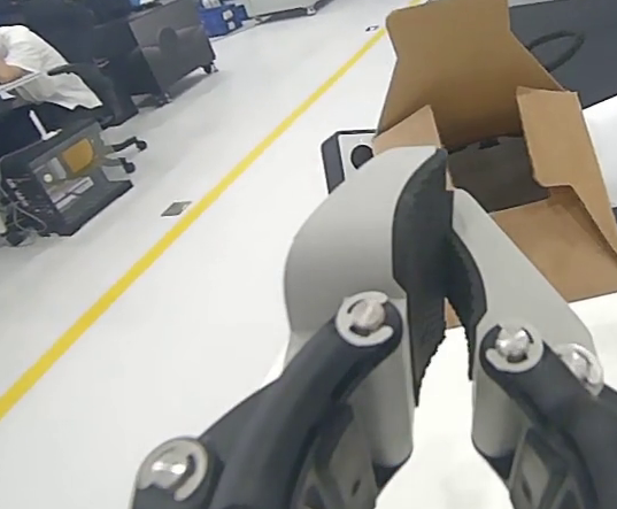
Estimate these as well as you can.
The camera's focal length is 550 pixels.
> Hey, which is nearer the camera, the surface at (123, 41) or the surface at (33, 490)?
The surface at (33, 490) is in front.
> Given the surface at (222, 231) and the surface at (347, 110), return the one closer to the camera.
The surface at (222, 231) is in front.
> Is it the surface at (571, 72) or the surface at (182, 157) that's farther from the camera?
The surface at (182, 157) is further away.
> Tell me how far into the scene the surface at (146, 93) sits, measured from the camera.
Roughly 4.47 m from the viewpoint.
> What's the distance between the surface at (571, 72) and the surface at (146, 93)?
About 3.98 m, straight-line.
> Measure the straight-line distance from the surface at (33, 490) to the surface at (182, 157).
Roughly 2.12 m.
